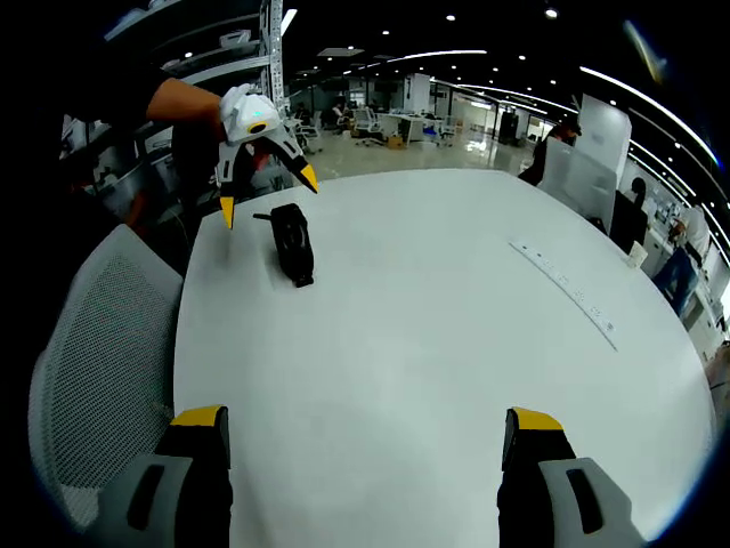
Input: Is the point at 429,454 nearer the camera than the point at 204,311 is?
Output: yes
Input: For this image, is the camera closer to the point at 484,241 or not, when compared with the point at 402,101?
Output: yes
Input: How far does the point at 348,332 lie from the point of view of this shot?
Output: 25.7 centimetres
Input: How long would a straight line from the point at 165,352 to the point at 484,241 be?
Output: 53.3 centimetres
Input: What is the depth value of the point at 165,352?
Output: 24.5 centimetres
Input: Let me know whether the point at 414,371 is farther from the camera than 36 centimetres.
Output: no
